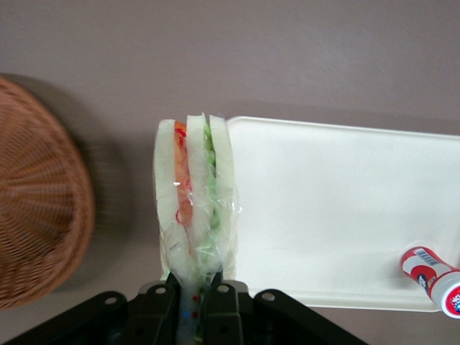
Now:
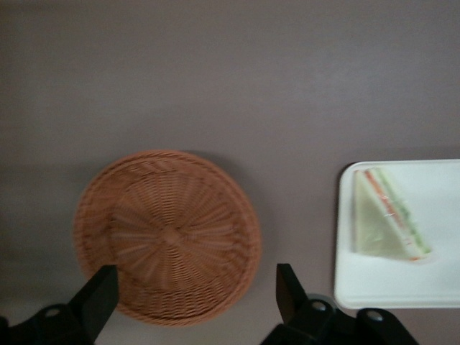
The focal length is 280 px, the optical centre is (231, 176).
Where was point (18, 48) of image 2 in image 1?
out of view
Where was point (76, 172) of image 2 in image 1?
out of view
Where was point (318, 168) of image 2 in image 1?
hidden
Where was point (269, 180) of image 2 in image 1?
[121, 126]
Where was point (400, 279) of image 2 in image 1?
[285, 267]
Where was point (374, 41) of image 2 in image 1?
out of view
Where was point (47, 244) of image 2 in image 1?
out of view
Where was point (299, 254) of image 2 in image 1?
hidden
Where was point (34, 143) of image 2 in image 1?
out of view
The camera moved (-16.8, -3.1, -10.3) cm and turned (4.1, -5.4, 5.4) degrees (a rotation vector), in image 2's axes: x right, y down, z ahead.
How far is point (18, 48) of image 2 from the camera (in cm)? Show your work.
Match in image 1: out of view, so can't triangulate
Estimated depth ≈ 43.3 cm
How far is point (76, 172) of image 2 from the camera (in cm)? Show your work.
Match in image 1: out of view, so can't triangulate
Estimated depth ≈ 46.9 cm
